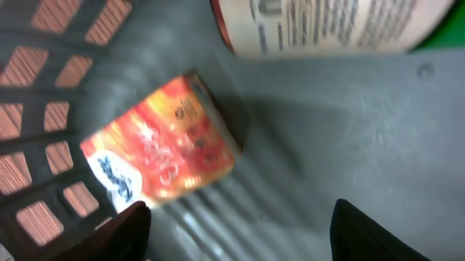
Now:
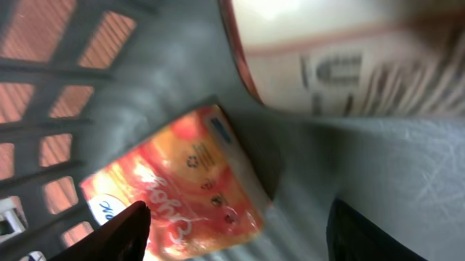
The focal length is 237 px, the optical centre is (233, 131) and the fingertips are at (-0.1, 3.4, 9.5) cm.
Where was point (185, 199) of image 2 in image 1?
[173, 145]
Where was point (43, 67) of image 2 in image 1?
[58, 37]
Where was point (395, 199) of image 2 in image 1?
[329, 140]
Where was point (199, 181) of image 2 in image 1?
[185, 129]
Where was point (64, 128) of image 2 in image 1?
[64, 96]
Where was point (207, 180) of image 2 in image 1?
[191, 128]
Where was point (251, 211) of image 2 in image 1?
[226, 150]
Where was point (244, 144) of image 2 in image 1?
[219, 108]
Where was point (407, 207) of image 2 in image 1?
[337, 146]
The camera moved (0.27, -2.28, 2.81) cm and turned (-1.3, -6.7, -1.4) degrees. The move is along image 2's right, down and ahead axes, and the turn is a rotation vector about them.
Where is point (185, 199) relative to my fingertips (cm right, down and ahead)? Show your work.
Match in image 1: (173, 145)
Lens distortion: small
Without the rotation = (173, 145) rotated by (1.3, 6.7, 1.4) degrees = (202, 138)
Shift in y = 138 - 199 = -61 px
Pixels from centre = 138 - 131 = 7 px
Depth = (focal length × move down - pixels from centre × move ahead) / shift = (237 × (-2.28) - 7 × 2.81) / (-61) = (-540.36 - 19.67) / (-61) = -560.03 / (-61) = 9.2 cm
Right of the camera = (x - centre x) × depth / focal length = (185 - 233) × 9.2 / 237 = -1.9 cm
Down from the camera = (y - centre y) × depth / focal length = (199 - 131) × 9.2 / 237 = 2.6 cm
From the fingertips = (right, down, depth) - fingertips = (-1.9, 2.6, 9.2) - (-0.1, 3.4, 9.5) = (-1.8, -0.8, -0.3) cm
Is that point where the fingertips would close? yes
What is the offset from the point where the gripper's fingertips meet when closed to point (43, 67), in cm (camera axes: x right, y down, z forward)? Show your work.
Match in image 1: (58, 37)
Lens distortion: small
Without the rotation = (58, 37) rotated by (1.3, 6.7, 1.4) degrees = (98, 34)
Shift in x = 98 - 43 = 55 px
Pixels from centre = 98 - 233 = -135 px
Depth = (focal length × move right - pixels from centre × move ahead) / shift = (237 × 0.27 - (-135) × 2.81) / 55 = (63.99 - (-379.35)) / 55 = 443.34 / 55 = 8.1 cm
Right of the camera = (x - centre x) × depth / focal length = (43 - 233) × 8.1 / 237 = -6.5 cm
Down from the camera = (y - centre y) × depth / focal length = (67 - 131) × 8.1 / 237 = -2.2 cm
From the fingertips = (right, down, depth) - fingertips = (-6.5, -2.2, 8.1) - (-0.1, 3.4, 9.5) = (-6.4, -5.6, -1.4) cm
Is that point where the fingertips would close? no
